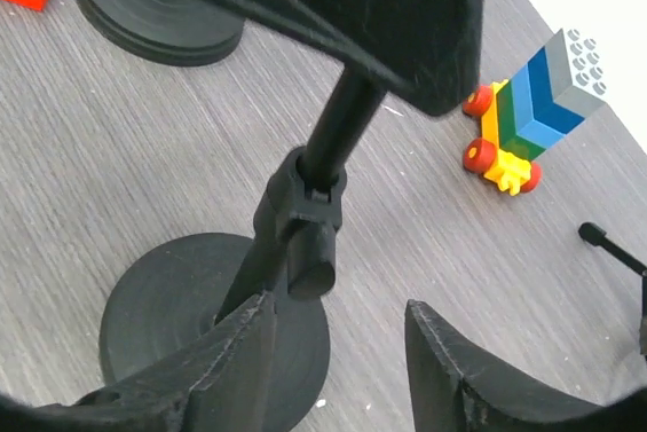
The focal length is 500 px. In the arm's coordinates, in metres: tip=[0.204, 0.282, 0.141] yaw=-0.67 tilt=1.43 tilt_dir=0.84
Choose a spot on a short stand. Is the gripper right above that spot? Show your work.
Short stand: pixel (170, 28)
Going straight down, the gripper lands at: (234, 401)
Error right in the image ≈ -0.076 m
Error up in the image ≈ 0.218 m
Image right, in the arm's axes = (cos(yaw), sin(yaw)) = (cos(-0.67), sin(-0.67)) = (0.784, -0.621)
Image up, in the arm's axes = (-sin(yaw), cos(yaw)) = (0.621, 0.784)
Move = error right * image right + error up * image up = -0.076 * (0.784, -0.621) + 0.218 * (0.621, 0.784) = (0.076, 0.218) m
Goal = tip + move = (0.204, 0.282) + (0.076, 0.218) = (0.280, 0.500) m
Length of the move = sqrt(0.076^2 + 0.218^2) = 0.231 m
Lined up (within 0.02 m)? 0.231 >= 0.02, so no
